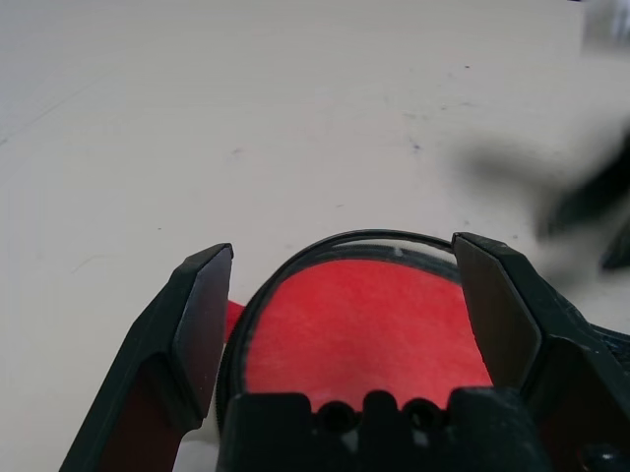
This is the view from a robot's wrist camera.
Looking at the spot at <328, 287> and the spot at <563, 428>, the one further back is the spot at <328, 287>.
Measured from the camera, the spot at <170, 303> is 8.8 cm away.
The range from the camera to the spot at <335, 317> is 22.7 cm.
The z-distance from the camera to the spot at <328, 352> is 21.4 cm.
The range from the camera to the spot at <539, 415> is 7.9 cm.
